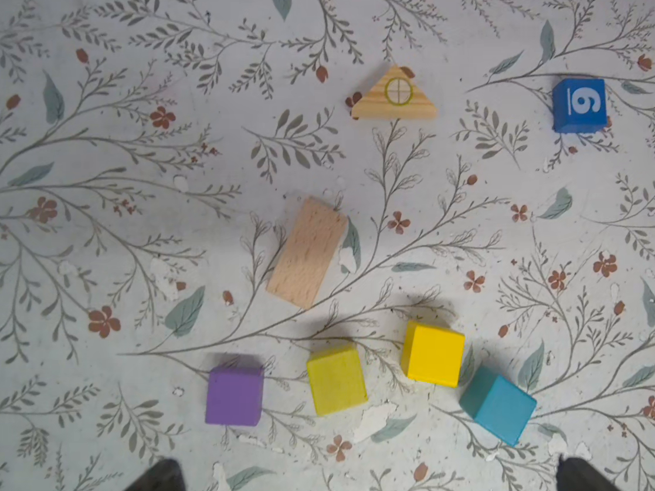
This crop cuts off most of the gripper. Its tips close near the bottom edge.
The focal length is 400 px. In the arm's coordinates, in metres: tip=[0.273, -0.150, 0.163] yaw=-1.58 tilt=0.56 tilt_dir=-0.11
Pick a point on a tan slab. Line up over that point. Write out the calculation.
Tan slab: pixel (306, 253)
Spot straight below the gripper: (358, 373)
Error right in the picture ≈ -0.031 m
Error up in the picture ≈ 0.067 m
Picture right, in the arm's axes = (cos(yaw), sin(yaw)) = (cos(-1.58), sin(-1.58)) = (-0.009, -1.000)
Picture up, in the arm's axes = (-sin(yaw), cos(yaw)) = (1.000, -0.009)
Move = error right × picture right + error up × picture up = -0.031 × (-0.009, -1.000) + 0.067 × (1.000, -0.009) = (0.067, 0.030) m
Target = tip + move = (0.273, -0.150) + (0.067, 0.030) = (0.340, -0.120) m
Distance to move = √(0.067² + 0.030²) = 0.073 m
Lined up before moving (within 0.02 m)? 0.073 ≥ 0.02, so no
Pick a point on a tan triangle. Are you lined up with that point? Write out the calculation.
Tan triangle: pixel (394, 93)
Spot straight below the gripper: (358, 373)
Error right in the picture ≈ 0.025 m
Error up in the picture ≈ 0.163 m
Picture right, in the arm's axes = (cos(yaw), sin(yaw)) = (cos(-1.58), sin(-1.58)) = (-0.009, -1.000)
Picture up, in the arm's axes = (-sin(yaw), cos(yaw)) = (1.000, -0.009)
Move = error right × picture right + error up × picture up = 0.025 × (-0.009, -1.000) + 0.163 × (1.000, -0.009) = (0.163, -0.026) m
Target = tip + move = (0.273, -0.150) + (0.163, -0.026) = (0.436, -0.176) m
Distance to move = √(0.163² + (-0.026)²) = 0.165 m
Lined up (within 0.02 m)? 0.165 ≥ 0.02, so no
